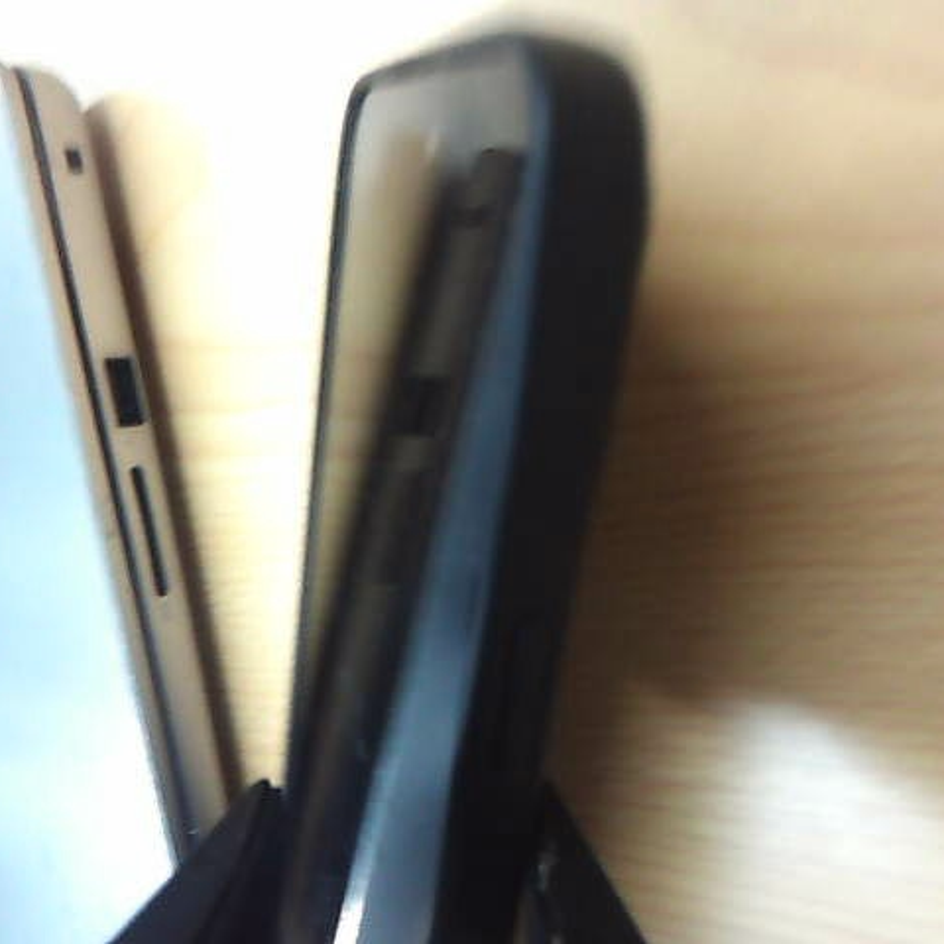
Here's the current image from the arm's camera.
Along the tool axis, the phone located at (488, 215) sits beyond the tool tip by 14 mm.
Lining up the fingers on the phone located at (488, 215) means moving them 8 mm to the right and 60 mm up.
